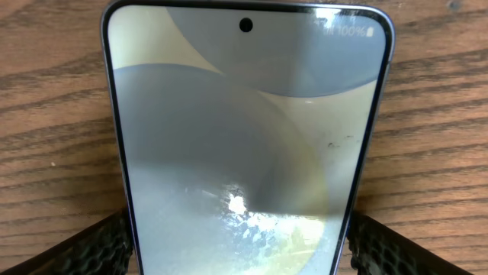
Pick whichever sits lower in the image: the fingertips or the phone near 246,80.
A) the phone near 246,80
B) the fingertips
B) the fingertips

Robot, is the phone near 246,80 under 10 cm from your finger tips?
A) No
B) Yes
B) Yes

